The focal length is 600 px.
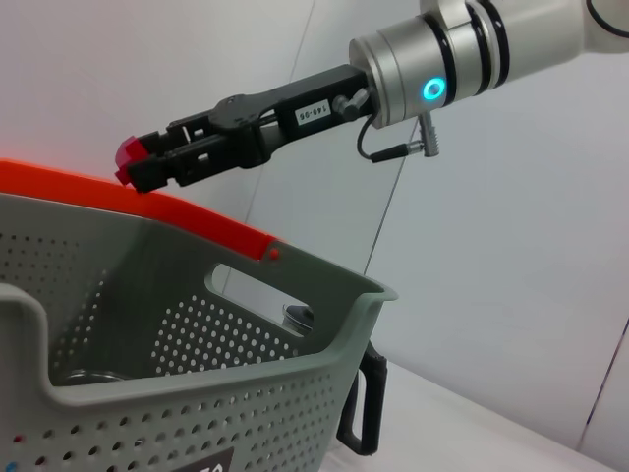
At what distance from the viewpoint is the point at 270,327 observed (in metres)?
0.471

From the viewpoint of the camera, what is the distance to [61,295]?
0.473 metres

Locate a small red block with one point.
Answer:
(128, 155)

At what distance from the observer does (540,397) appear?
87.7cm

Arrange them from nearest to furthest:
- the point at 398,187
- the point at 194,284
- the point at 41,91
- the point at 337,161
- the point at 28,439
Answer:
1. the point at 28,439
2. the point at 41,91
3. the point at 194,284
4. the point at 337,161
5. the point at 398,187

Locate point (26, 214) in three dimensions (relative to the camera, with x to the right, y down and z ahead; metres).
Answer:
(-0.202, -0.018, 0.432)

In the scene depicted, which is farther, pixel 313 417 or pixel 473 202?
pixel 473 202

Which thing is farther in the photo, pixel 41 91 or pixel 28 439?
pixel 41 91

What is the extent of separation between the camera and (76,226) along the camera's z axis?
46.5 centimetres

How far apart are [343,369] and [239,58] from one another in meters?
0.333

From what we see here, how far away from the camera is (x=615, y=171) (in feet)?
2.706

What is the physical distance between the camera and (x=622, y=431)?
0.833 meters

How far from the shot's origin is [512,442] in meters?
0.785

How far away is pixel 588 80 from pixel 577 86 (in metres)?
0.015

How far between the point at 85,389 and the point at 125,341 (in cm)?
32.1

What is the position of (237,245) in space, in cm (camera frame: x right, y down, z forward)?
(-5.8, 0.5, 49.2)

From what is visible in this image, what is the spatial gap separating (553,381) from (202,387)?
2.469 feet

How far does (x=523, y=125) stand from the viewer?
0.872m
